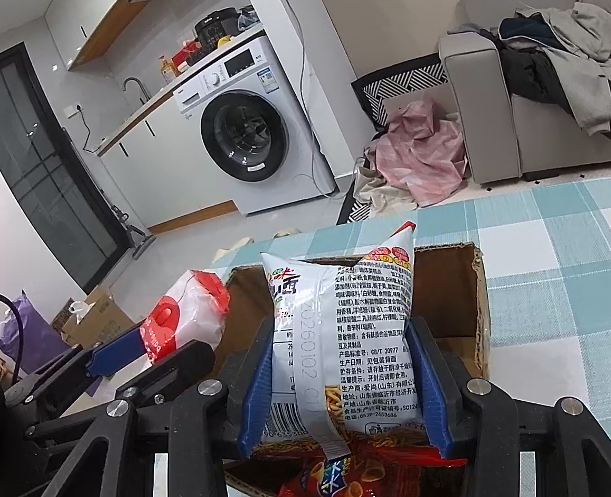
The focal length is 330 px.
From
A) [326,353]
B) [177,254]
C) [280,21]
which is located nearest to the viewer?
[326,353]

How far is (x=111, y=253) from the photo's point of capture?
2.514m

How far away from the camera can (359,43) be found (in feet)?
5.412

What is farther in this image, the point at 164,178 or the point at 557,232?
the point at 164,178

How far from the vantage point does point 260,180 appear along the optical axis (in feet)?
5.798

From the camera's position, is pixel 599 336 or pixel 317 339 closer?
pixel 317 339

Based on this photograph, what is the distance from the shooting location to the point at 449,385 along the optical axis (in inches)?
2.91

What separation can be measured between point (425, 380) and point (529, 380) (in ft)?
0.611

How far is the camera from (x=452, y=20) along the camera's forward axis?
132.2 centimetres

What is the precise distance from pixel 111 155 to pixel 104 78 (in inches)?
31.41

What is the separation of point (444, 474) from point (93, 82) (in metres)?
3.271

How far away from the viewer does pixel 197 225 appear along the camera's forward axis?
2.424 meters

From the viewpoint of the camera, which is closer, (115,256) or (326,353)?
(326,353)

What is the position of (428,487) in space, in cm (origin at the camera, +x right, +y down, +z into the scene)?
(7.7, 16.3, 16.4)

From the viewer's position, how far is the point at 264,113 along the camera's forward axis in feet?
4.924

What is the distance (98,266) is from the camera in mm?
2399

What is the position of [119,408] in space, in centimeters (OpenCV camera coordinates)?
(-5.0, 4.1, 6.7)

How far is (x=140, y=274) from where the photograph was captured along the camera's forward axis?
2239mm

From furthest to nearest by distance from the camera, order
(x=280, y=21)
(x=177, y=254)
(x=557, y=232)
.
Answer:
(x=177, y=254) → (x=280, y=21) → (x=557, y=232)

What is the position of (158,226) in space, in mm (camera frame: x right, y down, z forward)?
(-1300, -193, 2650)

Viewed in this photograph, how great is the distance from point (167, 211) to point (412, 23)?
2.192 metres

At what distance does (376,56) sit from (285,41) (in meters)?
0.666

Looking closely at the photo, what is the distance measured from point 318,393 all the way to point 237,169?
179.2 centimetres
